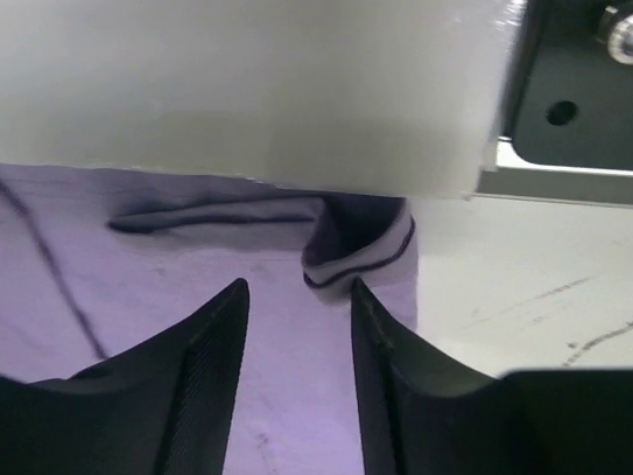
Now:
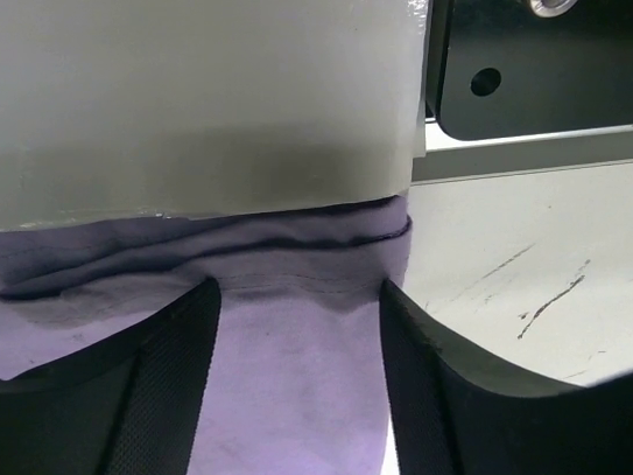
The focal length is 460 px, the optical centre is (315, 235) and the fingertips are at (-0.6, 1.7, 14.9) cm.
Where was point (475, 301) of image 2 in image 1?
[523, 319]
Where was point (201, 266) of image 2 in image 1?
[271, 230]
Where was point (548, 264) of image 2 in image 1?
[606, 299]
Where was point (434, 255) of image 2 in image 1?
[489, 266]
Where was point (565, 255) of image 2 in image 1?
[627, 294]
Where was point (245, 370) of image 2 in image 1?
[294, 332]
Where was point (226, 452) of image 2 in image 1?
[266, 403]
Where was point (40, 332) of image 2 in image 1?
[131, 261]
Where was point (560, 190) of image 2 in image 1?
[628, 228]
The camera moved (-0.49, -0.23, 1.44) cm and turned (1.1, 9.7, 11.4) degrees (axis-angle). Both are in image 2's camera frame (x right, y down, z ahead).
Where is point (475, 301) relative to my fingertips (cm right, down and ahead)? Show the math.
Match in image 1: (523, 319)
Lens distortion: small, but the parallax is too slight for a reliable depth
Estimated depth ≈ 17.1 cm
Right of the camera = (x − centre x) × depth ÷ focal length = (475 − 315) × 17.1 ÷ 460 = 5.9 cm
Down from the camera = (y − centre y) × depth ÷ focal length = (301 − 235) × 17.1 ÷ 460 = 2.5 cm
Offset = (right, down, depth) − fingertips = (5.9, 2.5, 17.1) − (-0.6, 1.7, 14.9) = (6.5, 0.8, 2.2) cm
Is that point where the fingertips would close? no
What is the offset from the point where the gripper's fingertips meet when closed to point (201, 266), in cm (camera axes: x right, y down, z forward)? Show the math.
Match in image 1: (271, 230)
Lens distortion: small
Without the rotation = (271, 230) rotated by (-1.1, -9.7, -11.4) degrees = (192, 256)
Parallax in y = 256 − 266 = -10 px
Pixels from centre = 256 − 235 = 21 px
Depth = (focal length × move down − pixels from centre × move ahead) ÷ parallax = (460 × (-0.23) − 21 × 1.44) ÷ (-10) = (-105.8 − 30.24) ÷ (-10) = -136.04 ÷ (-10) = 13.6 cm
Right of the camera = (x − centre x) × depth ÷ focal length = (201 − 315) × 13.6 ÷ 460 = -3.4 cm
Down from the camera = (y − centre y) × depth ÷ focal length = (266 − 235) × 13.6 ÷ 460 = 0.9 cm
Offset = (right, down, depth) − fingertips = (-3.4, 0.9, 13.6) − (-0.6, 1.7, 14.9) = (-2.8, -0.8, -1.3) cm
Is that point where the fingertips would close? maybe
